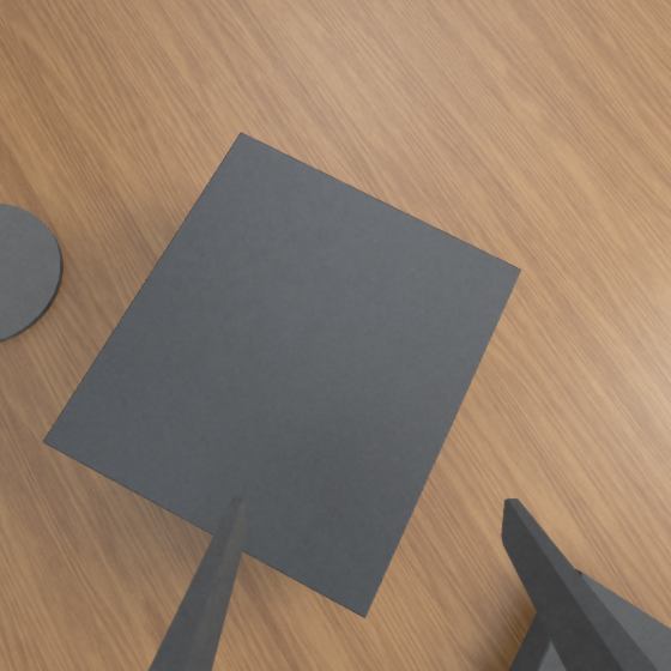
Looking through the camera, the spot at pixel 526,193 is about 12.9 in away.
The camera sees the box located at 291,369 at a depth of 8.5 in.
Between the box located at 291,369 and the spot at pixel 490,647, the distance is 7.5 in.
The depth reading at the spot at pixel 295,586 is 10.6 in.
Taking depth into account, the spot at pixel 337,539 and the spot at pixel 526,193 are 9.8 in apart.
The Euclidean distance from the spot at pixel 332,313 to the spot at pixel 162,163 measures 7.0 in.
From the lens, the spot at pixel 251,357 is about 8.5 in away.
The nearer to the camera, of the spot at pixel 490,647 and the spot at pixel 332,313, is the spot at pixel 332,313.
